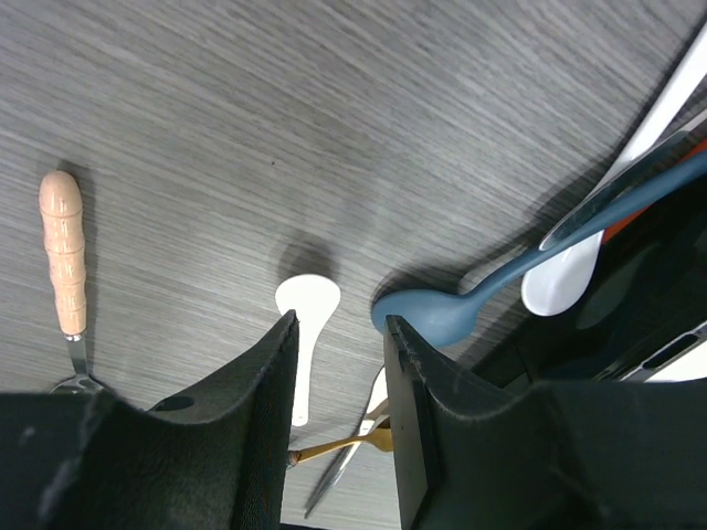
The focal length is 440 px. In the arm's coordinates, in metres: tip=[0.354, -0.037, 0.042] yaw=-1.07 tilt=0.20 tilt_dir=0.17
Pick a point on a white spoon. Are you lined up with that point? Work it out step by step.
White spoon: pixel (313, 295)
Spot straight below the gripper: (340, 265)
Gap right in the image ≈ -0.011 m
Gap up in the image ≈ -0.003 m
Image right, in the arm's axes = (cos(yaw), sin(yaw)) = (cos(-1.07), sin(-1.07)) = (0.480, -0.877)
Image up, in the arm's axes = (-sin(yaw), cos(yaw)) = (0.877, 0.480)
Move = gap right × image right + gap up × image up = -0.011 × (0.480, -0.877) + (-0.003) × (0.877, 0.480) = (-0.008, 0.008) m
New position = tip + move = (0.354, -0.037) + (-0.008, 0.008) = (0.346, -0.029) m
Distance to move = √((-0.008)² + 0.008²) = 0.011 m
Lined up (within 0.02 m)? 0.011 < 0.02, so yes
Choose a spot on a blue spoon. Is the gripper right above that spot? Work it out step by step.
Blue spoon: pixel (443, 317)
Spot straight below the gripper: (340, 265)
Gap right in the image ≈ 0.041 m
Gap up in the image ≈ -0.015 m
Image right, in the arm's axes = (cos(yaw), sin(yaw)) = (cos(-1.07), sin(-1.07)) = (0.480, -0.877)
Image up, in the arm's axes = (-sin(yaw), cos(yaw)) = (0.877, 0.480)
Move = gap right × image right + gap up × image up = 0.041 × (0.480, -0.877) + (-0.015) × (0.877, 0.480) = (0.007, -0.043) m
New position = tip + move = (0.354, -0.037) + (0.007, -0.043) = (0.361, -0.080) m
Distance to move = √(0.007² + (-0.043)²) = 0.044 m
Lined up (within 0.02 m)? 0.044 ≥ 0.02, so no
